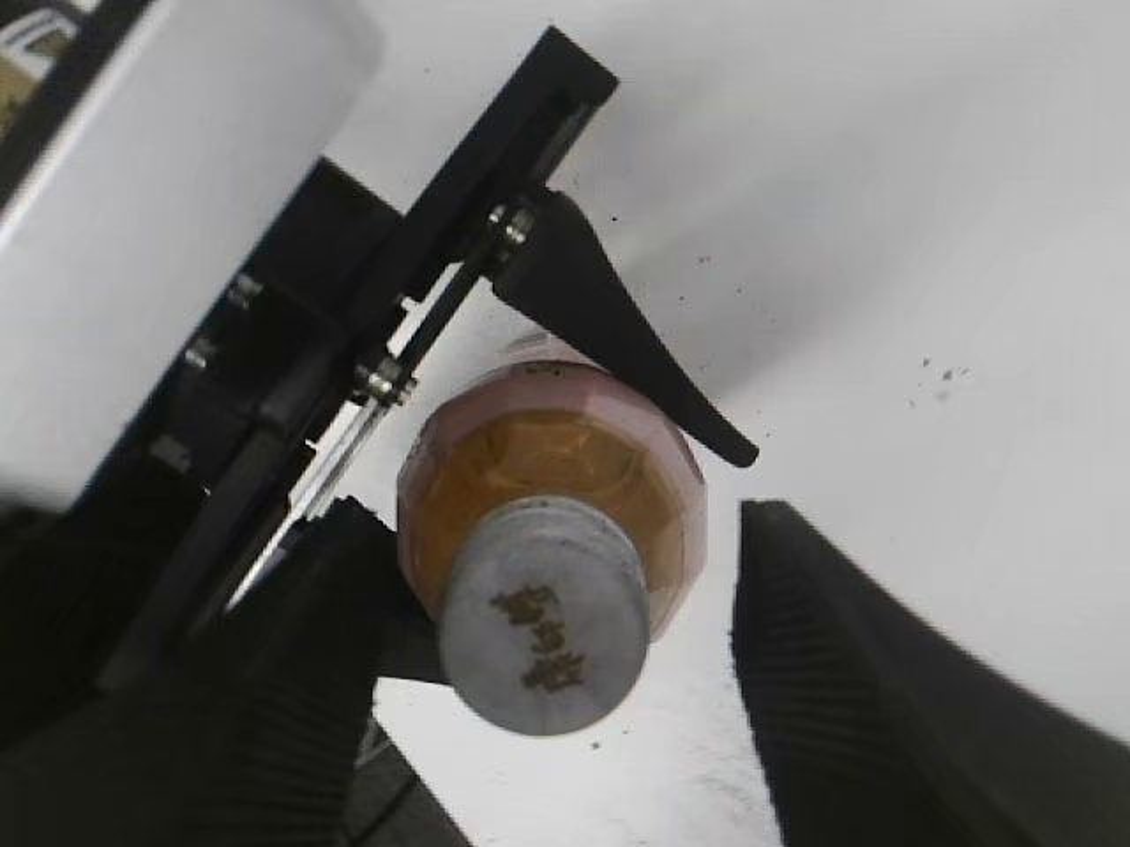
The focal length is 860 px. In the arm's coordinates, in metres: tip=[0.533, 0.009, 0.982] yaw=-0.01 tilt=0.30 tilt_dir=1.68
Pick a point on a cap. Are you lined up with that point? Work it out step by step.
Cap: pixel (542, 616)
Going straight down, the gripper lands at: (561, 572)
Offset right in the image ≈ -0.002 m
Offset up in the image ≈ -0.003 m
Image right, in the arm's axes = (cos(yaw), sin(yaw)) = (cos(-0.01), sin(-0.01)) = (1.000, -0.010)
Image up, in the arm's axes = (-sin(yaw), cos(yaw)) = (0.010, 1.000)
Move = offset right · image right + offset up · image up = -0.002 · (1.000, -0.010) + (-0.003) · (0.010, 1.000) = (-0.002, -0.003) m
Target = tip + move = (0.533, 0.009) + (-0.002, -0.003) = (0.531, 0.006) m
Distance to move = √((-0.002)² + (-0.003)²) = 0.004 m
Lined up (within 0.02 m)? 0.004 < 0.02, so yes
